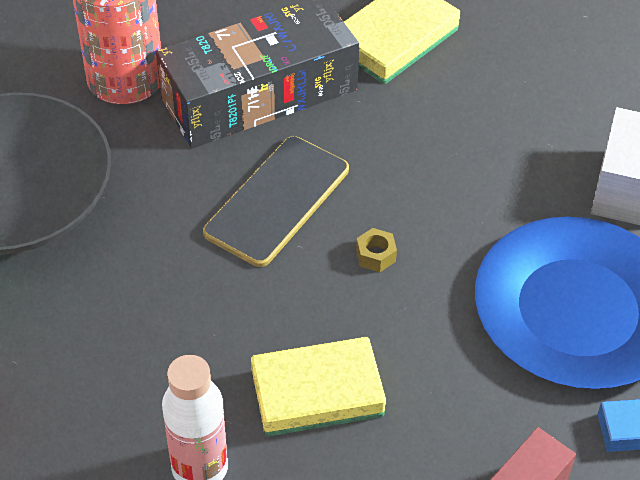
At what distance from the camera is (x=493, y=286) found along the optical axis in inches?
45.89

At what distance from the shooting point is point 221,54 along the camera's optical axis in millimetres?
1265

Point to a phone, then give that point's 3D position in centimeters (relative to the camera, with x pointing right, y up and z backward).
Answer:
(275,201), at (-4.0, 3.5, -122.8)

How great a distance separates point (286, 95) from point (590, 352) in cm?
37.6

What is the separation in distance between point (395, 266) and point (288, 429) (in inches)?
7.55

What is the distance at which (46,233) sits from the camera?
1.201m

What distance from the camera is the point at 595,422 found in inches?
43.19

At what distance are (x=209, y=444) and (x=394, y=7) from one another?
54.9 cm

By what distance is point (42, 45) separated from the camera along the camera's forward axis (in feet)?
4.470

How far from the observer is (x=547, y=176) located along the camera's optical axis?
126.1 cm

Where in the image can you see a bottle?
(194, 421)

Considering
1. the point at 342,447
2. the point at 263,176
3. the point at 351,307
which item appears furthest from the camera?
the point at 263,176

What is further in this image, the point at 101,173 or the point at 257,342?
the point at 101,173

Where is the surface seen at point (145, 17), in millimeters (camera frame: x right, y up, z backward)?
(-159, 203, -1238)

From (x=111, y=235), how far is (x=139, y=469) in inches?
9.41

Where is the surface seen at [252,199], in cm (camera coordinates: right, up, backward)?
(-6.1, 3.7, -122.9)

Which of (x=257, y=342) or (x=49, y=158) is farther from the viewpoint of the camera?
(x=49, y=158)

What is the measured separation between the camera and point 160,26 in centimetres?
138.2

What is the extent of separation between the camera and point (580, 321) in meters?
1.154
